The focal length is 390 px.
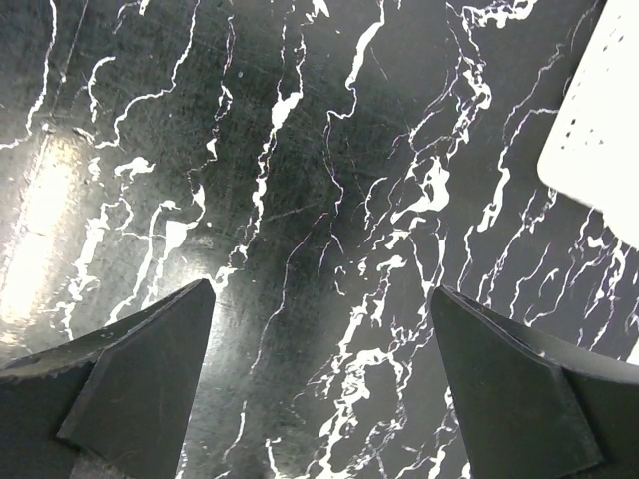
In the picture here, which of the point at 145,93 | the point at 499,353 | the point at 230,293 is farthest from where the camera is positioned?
the point at 230,293

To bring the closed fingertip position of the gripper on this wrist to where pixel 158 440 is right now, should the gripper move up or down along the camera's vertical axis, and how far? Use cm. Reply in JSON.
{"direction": "down", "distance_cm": 3.3}

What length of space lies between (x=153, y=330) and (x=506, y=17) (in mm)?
313

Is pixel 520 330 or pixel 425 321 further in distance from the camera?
pixel 425 321

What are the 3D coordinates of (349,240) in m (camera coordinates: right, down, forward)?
(0.019, -0.002, 0.287)

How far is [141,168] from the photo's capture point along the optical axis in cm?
24.7

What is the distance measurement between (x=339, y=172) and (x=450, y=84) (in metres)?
0.103

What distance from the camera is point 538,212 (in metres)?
0.317

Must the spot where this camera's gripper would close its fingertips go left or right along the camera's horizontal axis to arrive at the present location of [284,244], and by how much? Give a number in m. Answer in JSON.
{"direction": "left", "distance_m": 0.026}

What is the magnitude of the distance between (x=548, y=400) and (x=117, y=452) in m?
0.089

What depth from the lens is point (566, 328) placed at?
1.137ft

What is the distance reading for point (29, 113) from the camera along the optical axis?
22.8 cm

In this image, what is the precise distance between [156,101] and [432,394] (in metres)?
0.305

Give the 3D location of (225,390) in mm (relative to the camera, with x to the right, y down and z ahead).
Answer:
(-73, 109, 288)

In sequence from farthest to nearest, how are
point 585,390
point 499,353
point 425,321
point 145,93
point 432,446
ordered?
point 432,446 → point 425,321 → point 145,93 → point 499,353 → point 585,390

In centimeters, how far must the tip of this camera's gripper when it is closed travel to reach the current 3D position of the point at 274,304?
14.1

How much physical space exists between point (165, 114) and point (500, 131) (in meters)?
0.240

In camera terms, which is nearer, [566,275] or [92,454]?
[92,454]

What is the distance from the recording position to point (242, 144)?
258mm

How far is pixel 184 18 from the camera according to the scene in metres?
0.236

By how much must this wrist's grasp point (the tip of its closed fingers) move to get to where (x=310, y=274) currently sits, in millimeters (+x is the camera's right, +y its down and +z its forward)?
(-8, 3, 136)

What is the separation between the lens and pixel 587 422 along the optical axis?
6.2 cm

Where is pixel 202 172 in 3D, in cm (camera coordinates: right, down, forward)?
(-7.9, -4.7, 25.5)

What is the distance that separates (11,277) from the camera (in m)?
0.243

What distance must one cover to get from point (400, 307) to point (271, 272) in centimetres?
10.6

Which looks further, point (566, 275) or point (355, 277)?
point (566, 275)

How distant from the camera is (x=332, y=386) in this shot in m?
0.307
